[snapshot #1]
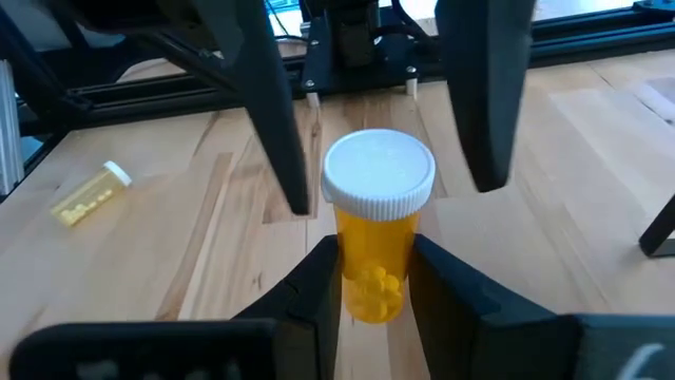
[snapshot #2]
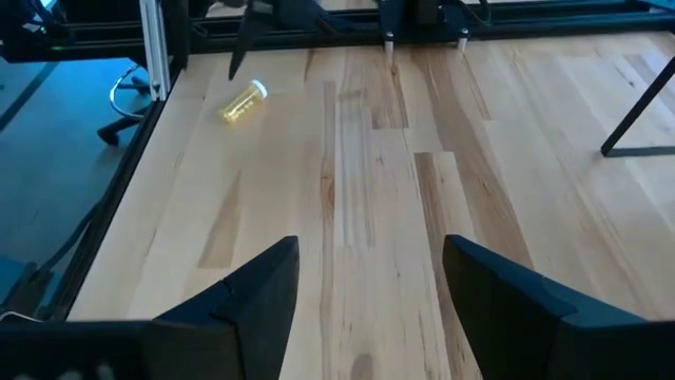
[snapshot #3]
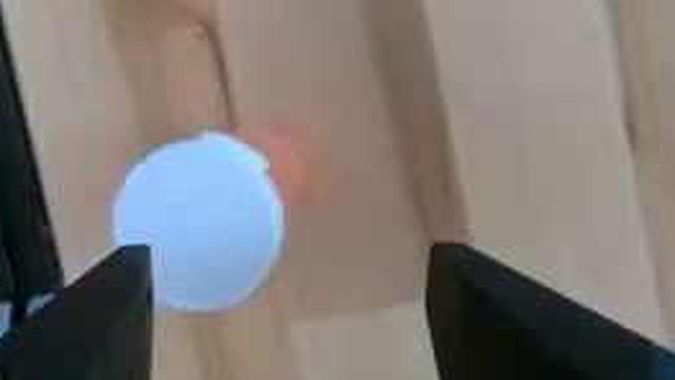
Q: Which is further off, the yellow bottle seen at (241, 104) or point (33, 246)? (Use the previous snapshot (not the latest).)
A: Point (33, 246).
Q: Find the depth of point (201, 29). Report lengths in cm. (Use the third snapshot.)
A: 18.7 cm.
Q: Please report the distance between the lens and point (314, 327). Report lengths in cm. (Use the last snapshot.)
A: 19.7 cm.
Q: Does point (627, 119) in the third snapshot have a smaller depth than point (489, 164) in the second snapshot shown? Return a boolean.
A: True
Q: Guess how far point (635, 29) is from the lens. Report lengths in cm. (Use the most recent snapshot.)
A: 18.1 cm.
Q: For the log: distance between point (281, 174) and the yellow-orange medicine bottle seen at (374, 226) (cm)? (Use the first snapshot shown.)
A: 3.5 cm.
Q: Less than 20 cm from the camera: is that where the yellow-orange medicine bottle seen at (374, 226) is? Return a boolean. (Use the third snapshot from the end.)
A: True
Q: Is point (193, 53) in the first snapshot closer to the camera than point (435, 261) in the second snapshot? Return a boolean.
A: False
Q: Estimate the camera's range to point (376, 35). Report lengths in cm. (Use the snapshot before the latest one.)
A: 50.2 cm.
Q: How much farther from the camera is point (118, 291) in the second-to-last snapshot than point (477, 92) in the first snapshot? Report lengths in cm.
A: 21.1 cm.
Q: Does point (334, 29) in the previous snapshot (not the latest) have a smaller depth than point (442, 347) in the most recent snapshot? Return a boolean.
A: False
